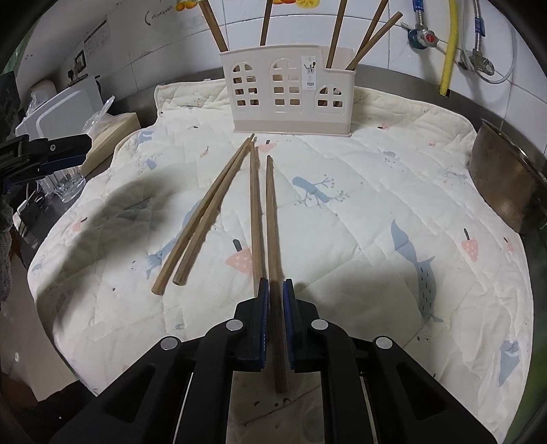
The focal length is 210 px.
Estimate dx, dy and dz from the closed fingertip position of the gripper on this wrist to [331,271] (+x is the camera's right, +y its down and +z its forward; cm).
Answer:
(4.1, -0.9, 1.4)

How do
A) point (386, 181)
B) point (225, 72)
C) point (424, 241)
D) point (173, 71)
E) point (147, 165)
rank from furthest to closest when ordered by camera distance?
point (173, 71) > point (147, 165) > point (225, 72) > point (386, 181) > point (424, 241)

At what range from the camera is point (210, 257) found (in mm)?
159

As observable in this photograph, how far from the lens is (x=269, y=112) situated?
0.28 m

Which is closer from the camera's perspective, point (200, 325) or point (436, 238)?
point (200, 325)

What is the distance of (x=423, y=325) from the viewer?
0.10 meters

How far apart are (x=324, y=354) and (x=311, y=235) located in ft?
0.36

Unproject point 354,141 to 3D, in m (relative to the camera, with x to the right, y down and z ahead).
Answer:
(0.122, -0.135, 0.275)

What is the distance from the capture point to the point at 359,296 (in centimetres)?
12.7

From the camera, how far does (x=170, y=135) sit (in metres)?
0.36

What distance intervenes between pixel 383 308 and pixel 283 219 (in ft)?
0.35

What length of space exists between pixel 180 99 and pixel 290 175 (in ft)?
1.27

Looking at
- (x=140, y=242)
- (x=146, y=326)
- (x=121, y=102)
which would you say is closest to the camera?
(x=146, y=326)

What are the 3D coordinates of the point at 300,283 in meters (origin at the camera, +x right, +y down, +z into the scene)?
(0.019, 0.035, 0.139)

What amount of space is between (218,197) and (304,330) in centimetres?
16.0

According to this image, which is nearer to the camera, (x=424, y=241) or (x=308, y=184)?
(x=424, y=241)

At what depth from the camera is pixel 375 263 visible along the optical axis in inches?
5.60

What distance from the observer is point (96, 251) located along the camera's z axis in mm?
175

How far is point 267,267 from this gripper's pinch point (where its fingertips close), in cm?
2.5

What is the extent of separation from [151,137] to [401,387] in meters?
0.50

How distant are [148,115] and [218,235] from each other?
0.55 m

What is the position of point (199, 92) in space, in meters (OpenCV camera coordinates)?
(-0.161, -0.310, 0.369)

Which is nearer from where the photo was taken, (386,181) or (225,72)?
(386,181)

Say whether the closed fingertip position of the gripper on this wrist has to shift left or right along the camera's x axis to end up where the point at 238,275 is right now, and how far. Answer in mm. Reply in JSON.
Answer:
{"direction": "left", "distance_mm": 25}

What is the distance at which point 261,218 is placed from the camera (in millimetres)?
182

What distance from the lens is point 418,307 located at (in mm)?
114

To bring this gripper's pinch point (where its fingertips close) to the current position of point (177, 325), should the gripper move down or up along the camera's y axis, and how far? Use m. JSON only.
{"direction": "down", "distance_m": 0.027}
